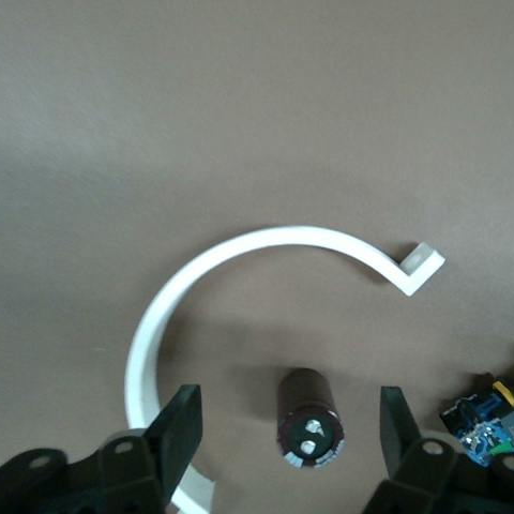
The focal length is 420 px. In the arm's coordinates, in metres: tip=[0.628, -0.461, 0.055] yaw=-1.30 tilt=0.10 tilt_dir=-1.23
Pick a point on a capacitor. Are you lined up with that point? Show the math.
Capacitor: at (310, 419)
Spot straight below the gripper: (288, 398)
Error right in the picture ≈ 0.008 m
Error up in the picture ≈ -0.005 m
Picture right, in the arm's axes = (cos(yaw), sin(yaw)) = (cos(-1.30), sin(-1.30)) = (0.267, -0.964)
Picture up, in the arm's axes = (-sin(yaw), cos(yaw)) = (0.964, 0.267)
Move = error right * picture right + error up * picture up = 0.008 * (0.267, -0.964) + (-0.005) * (0.964, 0.267) = (-0.003, -0.009) m
Target = tip + move = (0.628, -0.461) + (-0.003, -0.009) = (0.625, -0.470) m
Length of the move = sqrt((-0.003)^2 + (-0.009)^2) = 0.009 m
Lined up (within 0.02 m)? 0.009 < 0.02, so yes
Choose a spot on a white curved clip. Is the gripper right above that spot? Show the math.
White curved clip: at (242, 252)
Spot straight below the gripper: (288, 398)
Error right in the picture ≈ -0.019 m
Error up in the picture ≈ 0.065 m
Picture right, in the arm's axes = (cos(yaw), sin(yaw)) = (cos(-1.30), sin(-1.30)) = (0.267, -0.964)
Picture up, in the arm's axes = (-sin(yaw), cos(yaw)) = (0.964, 0.267)
Move = error right * picture right + error up * picture up = -0.019 * (0.267, -0.964) + 0.065 * (0.964, 0.267) = (0.058, 0.036) m
Target = tip + move = (0.628, -0.461) + (0.058, 0.036) = (0.686, -0.425) m
Length of the move = sqrt(0.058^2 + 0.036^2) = 0.068 m
Lined up (within 0.02 m)? 0.068 >= 0.02, so no
